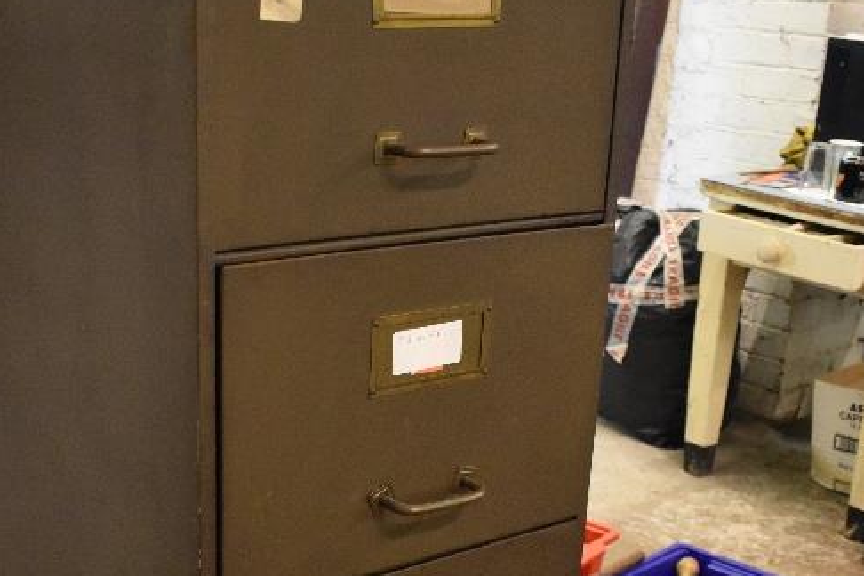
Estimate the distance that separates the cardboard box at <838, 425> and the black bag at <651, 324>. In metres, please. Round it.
about 0.4m

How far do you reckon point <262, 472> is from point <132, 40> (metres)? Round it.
about 0.4m

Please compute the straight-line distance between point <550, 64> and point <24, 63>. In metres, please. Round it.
about 0.5m

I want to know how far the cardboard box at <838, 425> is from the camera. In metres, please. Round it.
about 3.6m

